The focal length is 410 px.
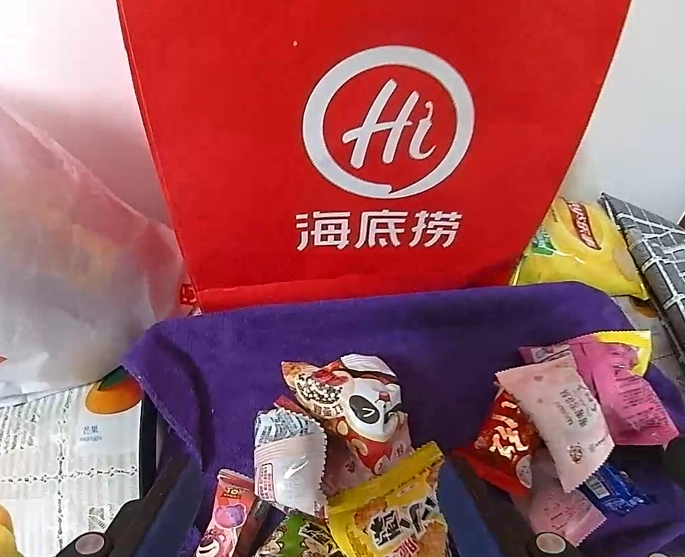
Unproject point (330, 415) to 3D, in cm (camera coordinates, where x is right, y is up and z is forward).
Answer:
(-0.6, -6.5, 18.9)

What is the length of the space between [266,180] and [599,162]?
38.1 cm

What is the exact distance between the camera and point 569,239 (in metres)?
0.33

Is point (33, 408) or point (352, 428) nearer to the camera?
point (352, 428)

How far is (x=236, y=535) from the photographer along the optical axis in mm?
163

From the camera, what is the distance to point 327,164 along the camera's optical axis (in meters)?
0.20

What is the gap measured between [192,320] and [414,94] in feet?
0.60

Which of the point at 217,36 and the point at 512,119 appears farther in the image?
the point at 512,119

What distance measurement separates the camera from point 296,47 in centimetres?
15.2

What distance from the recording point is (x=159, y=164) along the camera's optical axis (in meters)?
0.18

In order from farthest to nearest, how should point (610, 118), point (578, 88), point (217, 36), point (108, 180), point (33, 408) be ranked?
1. point (610, 118)
2. point (108, 180)
3. point (33, 408)
4. point (578, 88)
5. point (217, 36)

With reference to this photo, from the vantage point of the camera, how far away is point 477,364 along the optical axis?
27.6 cm

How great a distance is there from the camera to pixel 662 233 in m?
0.40

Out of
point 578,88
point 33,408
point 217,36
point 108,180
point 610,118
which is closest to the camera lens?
point 217,36

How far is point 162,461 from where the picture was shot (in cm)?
19.5

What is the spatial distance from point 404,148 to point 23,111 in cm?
27.1

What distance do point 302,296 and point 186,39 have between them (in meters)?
0.17

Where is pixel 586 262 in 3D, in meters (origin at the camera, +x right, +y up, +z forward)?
(0.214, 0.023, 0.319)

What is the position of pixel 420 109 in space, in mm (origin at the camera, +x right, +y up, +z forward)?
(37, 81, 183)

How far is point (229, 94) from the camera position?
0.16m

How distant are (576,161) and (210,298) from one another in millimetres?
385

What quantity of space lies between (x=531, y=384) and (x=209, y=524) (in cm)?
18.8

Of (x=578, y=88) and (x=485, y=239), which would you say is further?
(x=485, y=239)
